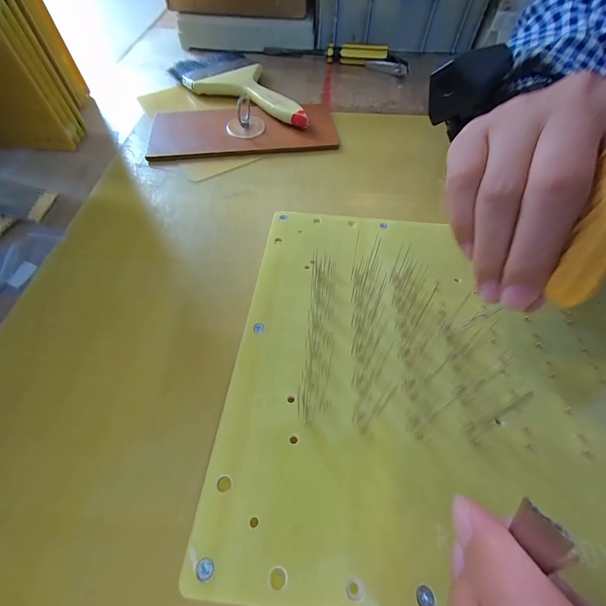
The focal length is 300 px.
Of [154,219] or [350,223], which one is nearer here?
[350,223]

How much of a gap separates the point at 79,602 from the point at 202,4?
0.614 metres

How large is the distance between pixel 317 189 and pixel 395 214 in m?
0.074

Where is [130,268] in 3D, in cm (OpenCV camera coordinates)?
(-13.2, -2.6, 22.6)

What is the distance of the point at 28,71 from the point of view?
0.835 ft

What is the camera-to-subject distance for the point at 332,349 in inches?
5.58

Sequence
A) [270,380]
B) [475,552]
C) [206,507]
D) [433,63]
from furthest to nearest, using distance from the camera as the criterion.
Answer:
[433,63] → [270,380] → [206,507] → [475,552]

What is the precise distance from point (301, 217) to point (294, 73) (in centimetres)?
32.6

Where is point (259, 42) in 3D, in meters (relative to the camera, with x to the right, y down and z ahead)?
(-0.061, -0.364, 0.414)

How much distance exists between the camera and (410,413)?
12.5cm

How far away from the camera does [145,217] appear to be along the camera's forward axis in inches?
9.85

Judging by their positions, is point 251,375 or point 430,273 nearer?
point 251,375

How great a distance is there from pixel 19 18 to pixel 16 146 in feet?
0.361

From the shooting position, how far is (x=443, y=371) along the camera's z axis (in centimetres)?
13.6

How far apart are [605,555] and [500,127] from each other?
16.1cm

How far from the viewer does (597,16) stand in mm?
213

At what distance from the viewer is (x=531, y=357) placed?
0.465 feet

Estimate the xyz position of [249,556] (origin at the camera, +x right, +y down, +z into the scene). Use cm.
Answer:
(-1.7, 8.2, 9.6)

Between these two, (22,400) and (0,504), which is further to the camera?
(22,400)

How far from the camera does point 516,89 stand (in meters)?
0.206

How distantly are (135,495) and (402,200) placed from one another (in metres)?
0.284

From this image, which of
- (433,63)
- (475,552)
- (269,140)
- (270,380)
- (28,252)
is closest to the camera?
(475,552)

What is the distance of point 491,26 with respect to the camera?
38.6 cm
